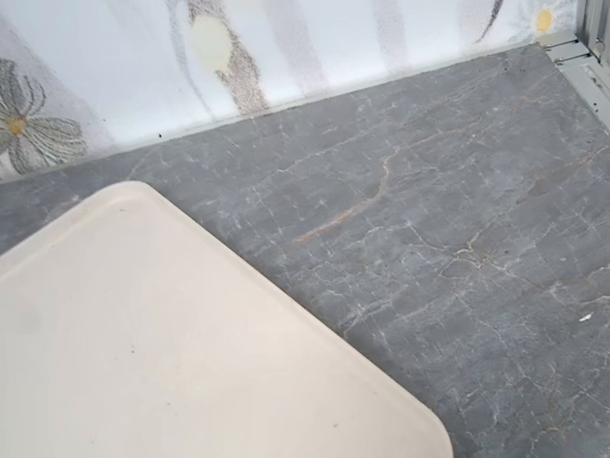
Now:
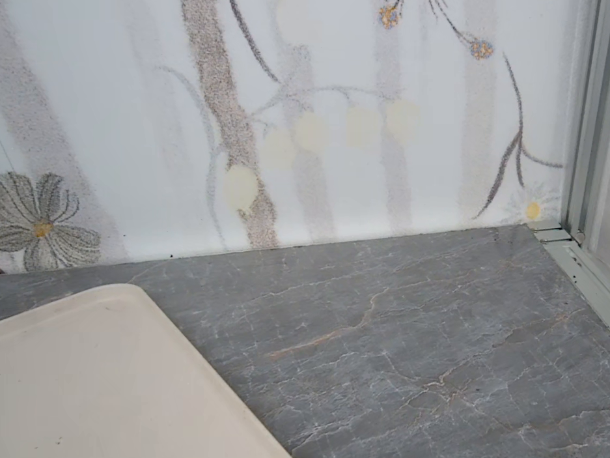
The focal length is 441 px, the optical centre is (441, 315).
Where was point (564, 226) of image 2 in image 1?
[581, 37]
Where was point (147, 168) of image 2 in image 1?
[103, 36]
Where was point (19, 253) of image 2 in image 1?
[4, 156]
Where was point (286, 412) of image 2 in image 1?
[329, 297]
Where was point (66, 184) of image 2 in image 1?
[22, 69]
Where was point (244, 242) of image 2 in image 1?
[232, 108]
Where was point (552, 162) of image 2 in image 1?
out of view
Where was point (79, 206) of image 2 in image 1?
[45, 94]
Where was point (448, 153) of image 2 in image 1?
out of view
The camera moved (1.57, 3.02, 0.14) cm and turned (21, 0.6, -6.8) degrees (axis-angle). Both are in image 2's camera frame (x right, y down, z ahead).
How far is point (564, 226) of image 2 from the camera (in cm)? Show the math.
In image 1: (581, 37)
Lens distortion: small, but non-square pixels can throw off triangulation
Estimated depth ≈ 54.4 cm
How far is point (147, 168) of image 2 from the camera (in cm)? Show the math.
In image 1: (103, 36)
Lens distortion: small, but non-square pixels can throw off triangulation
Estimated depth ≈ 44.7 cm
